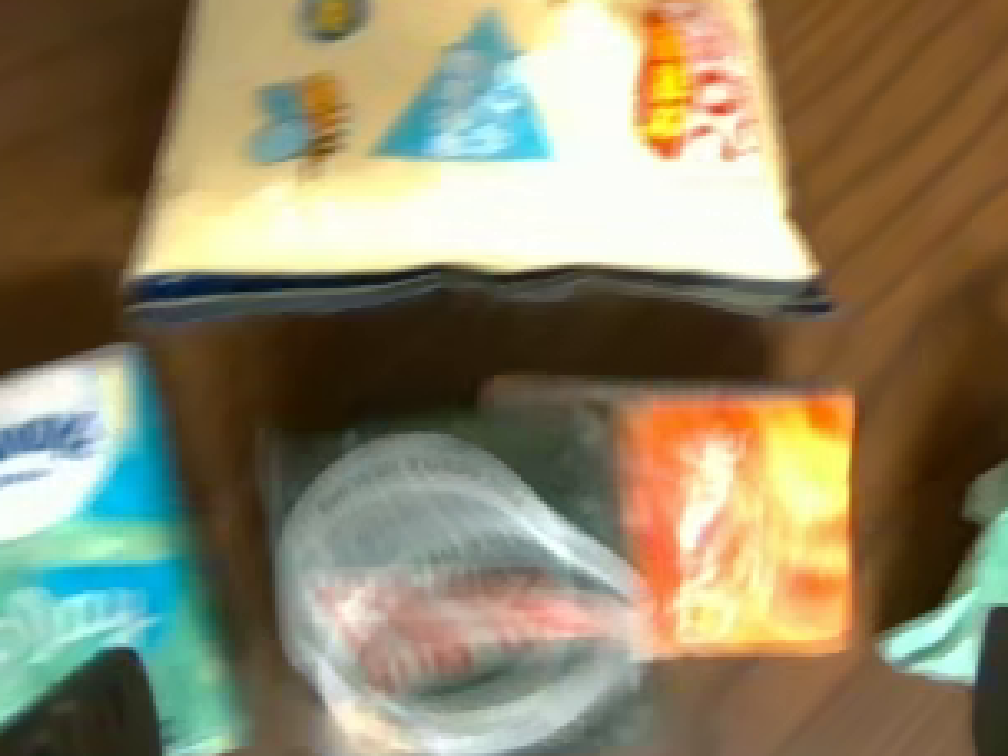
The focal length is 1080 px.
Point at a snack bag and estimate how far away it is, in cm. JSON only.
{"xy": [475, 104], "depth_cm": 19.2}
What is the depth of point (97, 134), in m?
0.218
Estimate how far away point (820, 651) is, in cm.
24.6
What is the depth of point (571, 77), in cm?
19.7
